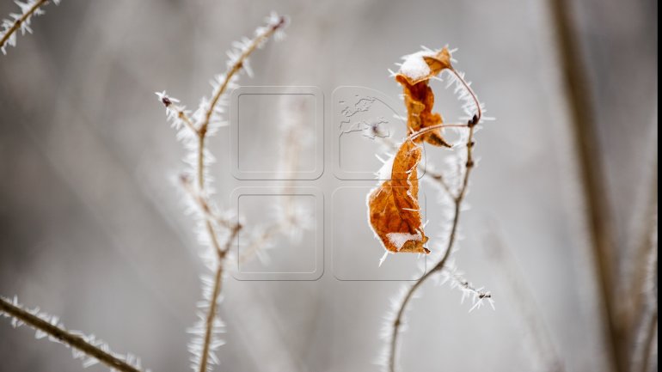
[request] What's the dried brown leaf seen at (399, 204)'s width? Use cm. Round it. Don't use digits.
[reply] two centimetres
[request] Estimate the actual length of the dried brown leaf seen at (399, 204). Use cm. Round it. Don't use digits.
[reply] four centimetres
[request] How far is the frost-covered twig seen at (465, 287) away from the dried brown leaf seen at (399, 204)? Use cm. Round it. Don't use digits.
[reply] four centimetres
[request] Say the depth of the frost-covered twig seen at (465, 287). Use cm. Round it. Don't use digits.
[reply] twenty-eight centimetres
